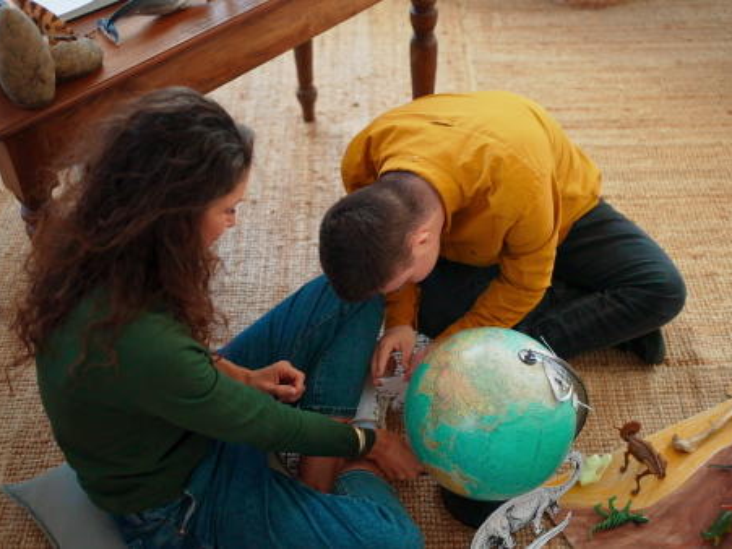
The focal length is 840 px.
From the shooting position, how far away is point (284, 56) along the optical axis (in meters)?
3.03

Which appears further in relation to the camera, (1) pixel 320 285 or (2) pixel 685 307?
(2) pixel 685 307

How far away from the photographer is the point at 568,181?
1863 millimetres

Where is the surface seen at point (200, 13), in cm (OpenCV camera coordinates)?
(-32, -50, 162)

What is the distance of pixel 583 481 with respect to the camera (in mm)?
1681

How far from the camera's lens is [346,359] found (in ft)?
5.48

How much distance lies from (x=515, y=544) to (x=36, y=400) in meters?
1.12

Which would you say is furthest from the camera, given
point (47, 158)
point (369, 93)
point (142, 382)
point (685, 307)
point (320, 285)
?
point (369, 93)

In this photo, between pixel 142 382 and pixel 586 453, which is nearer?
pixel 142 382

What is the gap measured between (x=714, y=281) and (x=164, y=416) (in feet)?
4.94

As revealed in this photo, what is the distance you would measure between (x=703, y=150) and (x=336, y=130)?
1.15m

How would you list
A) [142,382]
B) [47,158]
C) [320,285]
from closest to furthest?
[142,382] → [47,158] → [320,285]

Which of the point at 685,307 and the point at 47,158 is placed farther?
the point at 685,307

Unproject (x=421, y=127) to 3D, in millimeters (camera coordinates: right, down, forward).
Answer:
(109, -290, 1654)

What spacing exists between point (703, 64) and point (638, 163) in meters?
0.66

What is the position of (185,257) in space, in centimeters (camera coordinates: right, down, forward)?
(-27, -3, 125)

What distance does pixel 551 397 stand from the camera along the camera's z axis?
139 cm

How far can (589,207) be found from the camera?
192 centimetres

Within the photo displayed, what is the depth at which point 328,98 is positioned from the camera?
2845mm

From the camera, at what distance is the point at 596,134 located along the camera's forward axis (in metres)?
2.65

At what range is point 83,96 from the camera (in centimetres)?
144

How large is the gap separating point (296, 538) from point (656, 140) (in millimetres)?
1801

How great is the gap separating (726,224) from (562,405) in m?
1.18
